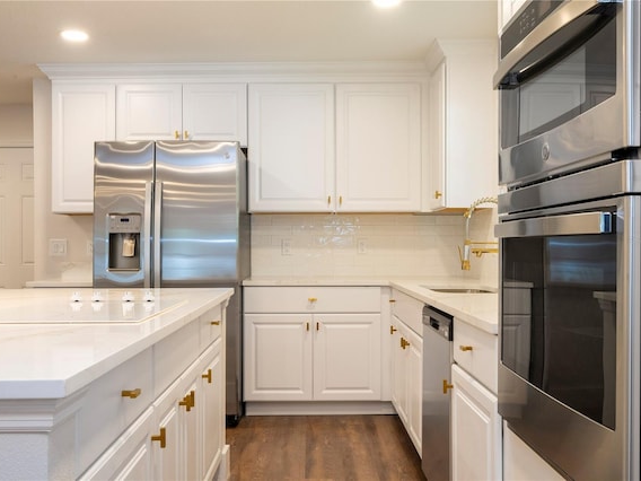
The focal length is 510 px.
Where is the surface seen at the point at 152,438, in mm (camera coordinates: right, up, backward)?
(-432, -510, -1297)

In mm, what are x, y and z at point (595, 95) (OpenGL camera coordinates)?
(512, 270, -959)

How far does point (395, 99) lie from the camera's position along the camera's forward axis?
353 cm

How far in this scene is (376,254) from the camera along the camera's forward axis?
3.85 m

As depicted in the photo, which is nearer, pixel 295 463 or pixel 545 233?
pixel 545 233

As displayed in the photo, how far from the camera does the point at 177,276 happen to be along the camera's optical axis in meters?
3.07

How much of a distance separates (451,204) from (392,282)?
2.01 feet

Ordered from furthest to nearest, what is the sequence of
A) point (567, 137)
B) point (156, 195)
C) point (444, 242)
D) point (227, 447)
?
1. point (444, 242)
2. point (156, 195)
3. point (227, 447)
4. point (567, 137)

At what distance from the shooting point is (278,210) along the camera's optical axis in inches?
138

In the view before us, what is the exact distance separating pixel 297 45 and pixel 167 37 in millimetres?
788

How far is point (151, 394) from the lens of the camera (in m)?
1.30

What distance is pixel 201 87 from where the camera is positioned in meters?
3.49

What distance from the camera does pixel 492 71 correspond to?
3195 mm

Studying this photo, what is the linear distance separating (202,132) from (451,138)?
1.66 meters

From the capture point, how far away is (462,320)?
180 centimetres

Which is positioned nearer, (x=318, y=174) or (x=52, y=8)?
(x=52, y=8)

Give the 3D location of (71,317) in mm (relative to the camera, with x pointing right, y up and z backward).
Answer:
(-675, -210, -1362)

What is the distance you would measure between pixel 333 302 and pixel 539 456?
2123 millimetres

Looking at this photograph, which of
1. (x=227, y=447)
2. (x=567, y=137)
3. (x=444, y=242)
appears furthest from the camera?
(x=444, y=242)

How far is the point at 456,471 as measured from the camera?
188 centimetres

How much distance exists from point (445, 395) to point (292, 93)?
90.9 inches

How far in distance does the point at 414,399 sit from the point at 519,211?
1540mm
